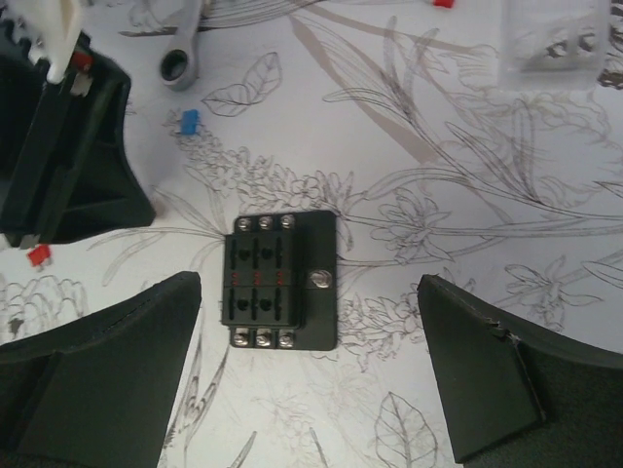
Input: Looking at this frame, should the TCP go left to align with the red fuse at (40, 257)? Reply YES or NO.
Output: YES.
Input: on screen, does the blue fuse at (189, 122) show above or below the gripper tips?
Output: Above.
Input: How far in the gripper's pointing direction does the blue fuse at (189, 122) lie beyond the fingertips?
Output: Around 17.0 cm.
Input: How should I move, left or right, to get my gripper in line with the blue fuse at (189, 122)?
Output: Left.
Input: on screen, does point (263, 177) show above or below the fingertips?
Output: Above.
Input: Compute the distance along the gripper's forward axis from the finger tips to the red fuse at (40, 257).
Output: Around 10.5 cm.
